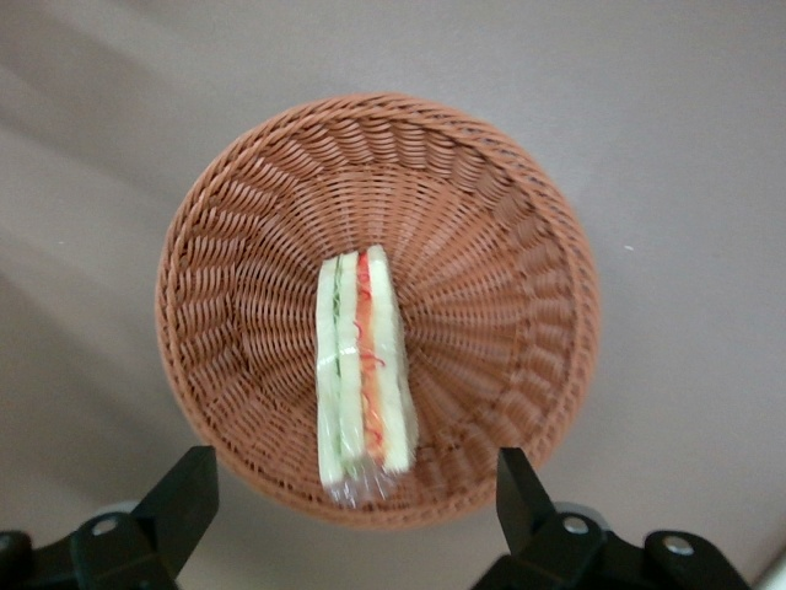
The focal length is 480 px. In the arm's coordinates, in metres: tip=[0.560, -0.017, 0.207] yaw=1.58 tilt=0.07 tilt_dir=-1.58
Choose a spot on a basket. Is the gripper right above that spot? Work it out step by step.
Basket: pixel (493, 221)
Going straight down, the gripper lands at: (389, 357)
Gap right in the picture: about 0.069 m
Gap up in the picture: about 0.077 m
Picture right, in the arm's axes = (cos(yaw), sin(yaw)) = (cos(1.58), sin(1.58)) = (-0.009, 1.000)
Picture up, in the arm's axes = (-sin(yaw), cos(yaw)) = (-1.000, -0.009)
Move = gap right * picture right + gap up * picture up = 0.069 * (-0.009, 1.000) + 0.077 * (-1.000, -0.009) = (-0.078, 0.068) m
Goal = tip + move = (0.560, -0.017) + (-0.078, 0.068) = (0.482, 0.051) m
Length of the move = sqrt((-0.078)^2 + 0.068^2) = 0.103 m
Lined up (within 0.02 m)? 0.103 >= 0.02, so no
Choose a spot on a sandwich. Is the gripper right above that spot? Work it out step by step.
Sandwich: pixel (360, 363)
Going straight down, the gripper lands at: (389, 357)
Gap right in the picture: about -0.016 m
Gap up in the picture: about -0.004 m
Picture right, in the arm's axes = (cos(yaw), sin(yaw)) = (cos(1.58), sin(1.58)) = (-0.009, 1.000)
Picture up, in the arm's axes = (-sin(yaw), cos(yaw)) = (-1.000, -0.009)
Move = gap right * picture right + gap up * picture up = -0.016 * (-0.009, 1.000) + (-0.004) * (-1.000, -0.009) = (0.004, -0.016) m
Goal = tip + move = (0.560, -0.017) + (0.004, -0.016) = (0.564, -0.033) m
Length of the move = sqrt(0.004^2 + (-0.016)^2) = 0.016 m
Lined up (within 0.02 m)? 0.016 < 0.02, so yes
